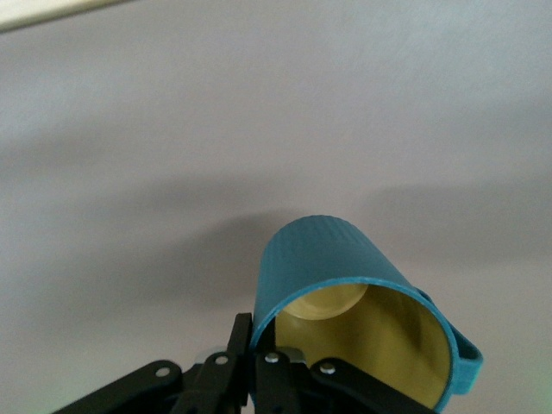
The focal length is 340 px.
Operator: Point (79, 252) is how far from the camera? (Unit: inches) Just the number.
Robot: 14.3
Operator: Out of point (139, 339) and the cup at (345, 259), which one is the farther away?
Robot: point (139, 339)
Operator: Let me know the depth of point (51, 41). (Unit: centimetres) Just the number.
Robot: 30.1
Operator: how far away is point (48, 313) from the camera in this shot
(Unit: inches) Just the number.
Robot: 15.5
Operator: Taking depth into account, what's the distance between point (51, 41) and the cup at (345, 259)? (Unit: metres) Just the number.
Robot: 0.334
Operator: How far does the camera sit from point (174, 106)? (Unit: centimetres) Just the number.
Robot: 31.5
